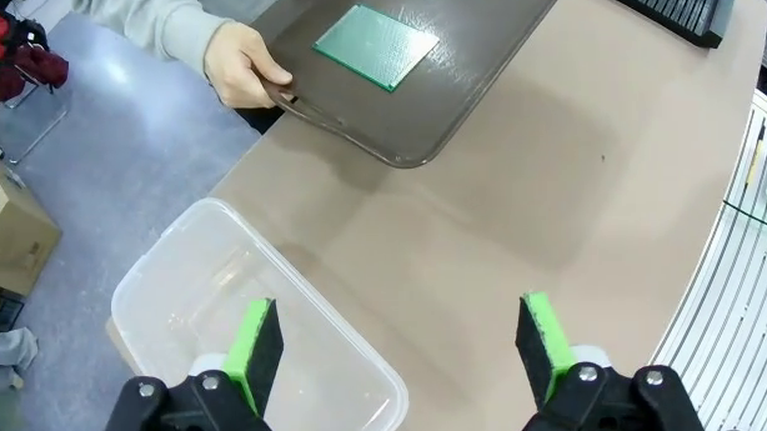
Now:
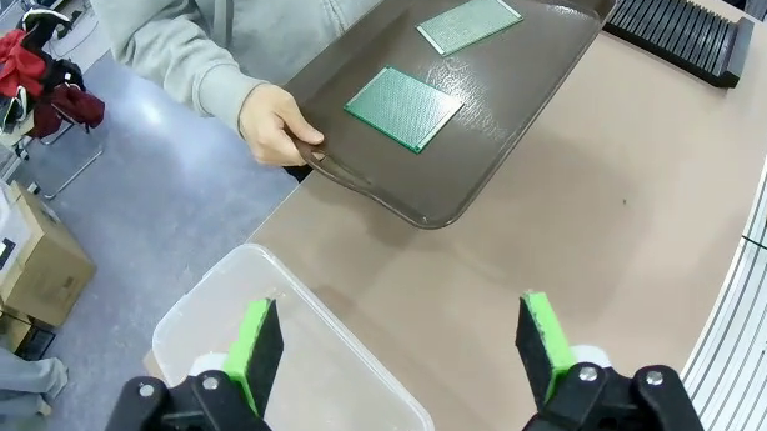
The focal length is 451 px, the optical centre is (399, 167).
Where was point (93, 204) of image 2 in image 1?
[57, 166]
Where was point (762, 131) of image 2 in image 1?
[744, 95]
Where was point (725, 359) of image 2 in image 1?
[702, 323]
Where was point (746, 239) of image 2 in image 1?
[725, 203]
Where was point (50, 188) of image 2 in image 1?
[15, 152]
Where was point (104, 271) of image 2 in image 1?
[69, 235]
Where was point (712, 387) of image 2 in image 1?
[690, 355]
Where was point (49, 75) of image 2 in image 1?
[12, 36]
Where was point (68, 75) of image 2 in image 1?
[31, 35]
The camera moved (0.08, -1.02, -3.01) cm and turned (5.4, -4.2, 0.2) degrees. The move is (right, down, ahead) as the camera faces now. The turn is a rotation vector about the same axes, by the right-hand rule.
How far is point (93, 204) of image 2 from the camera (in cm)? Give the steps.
In image 1: (57, 166)
Lens distortion: too large to triangulate
Estimated depth ≈ 183.4 cm
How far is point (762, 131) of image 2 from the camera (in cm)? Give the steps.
In image 1: (744, 95)
Lens distortion: too large to triangulate
Estimated depth ≈ 57.6 cm
